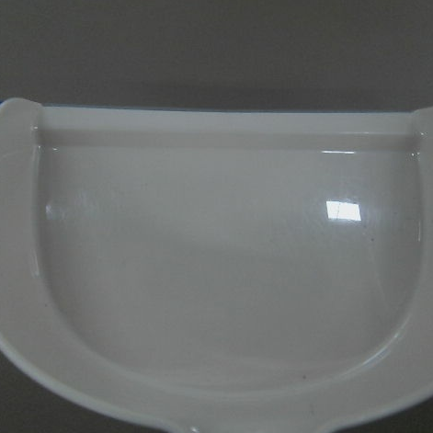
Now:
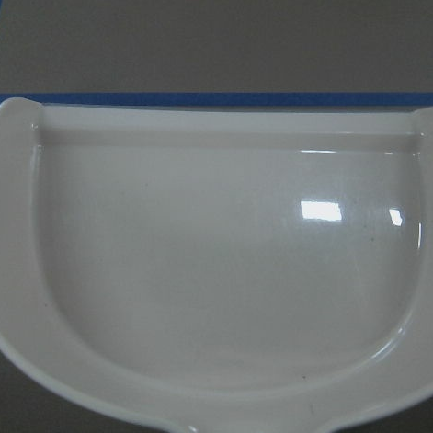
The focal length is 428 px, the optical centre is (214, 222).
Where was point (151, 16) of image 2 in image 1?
[111, 42]
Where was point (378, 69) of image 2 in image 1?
[296, 106]
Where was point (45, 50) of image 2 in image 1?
[17, 64]
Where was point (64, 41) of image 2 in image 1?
[35, 58]
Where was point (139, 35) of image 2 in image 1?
[99, 59]
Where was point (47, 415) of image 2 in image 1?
out of view
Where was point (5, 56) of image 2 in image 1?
out of view
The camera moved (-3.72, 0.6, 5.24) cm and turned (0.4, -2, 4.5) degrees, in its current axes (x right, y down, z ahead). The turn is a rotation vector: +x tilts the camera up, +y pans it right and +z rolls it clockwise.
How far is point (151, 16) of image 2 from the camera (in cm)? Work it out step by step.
Match in image 1: (111, 42)
Lens distortion: small
Corrected for the turn = (111, 42) rotated by (-0.4, 2, -4.5) degrees = (113, 55)
Parallax in y = 55 - 16 = 39 px
Pixels from centre = 55 - 222 = -167 px
Depth = (focal length · move down - pixels from centre · move ahead) / parallax = (428 · 0.6 - (-167) · 5.24) / 39 = (256.8 - (-875.08)) / 39 = 1131.88 / 39 = 29.0 cm
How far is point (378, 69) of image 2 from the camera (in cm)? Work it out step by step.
Match in image 1: (296, 106)
Lens distortion: small
Corrected for the turn = (296, 106) rotated by (-0.4, 2, -4.5) degrees = (302, 102)
Parallax in x = 302 - 378 = -76 px
Pixels from centre = 302 - 214 = 88 px
Depth = (focal length · move right - pixels from centre · move ahead) / parallax = (428 · (-3.72) - 88 · 5.24) / (-76) = (-1592.16 - 461.12) / (-76) = -2053.28 / (-76) = 27.0 cm
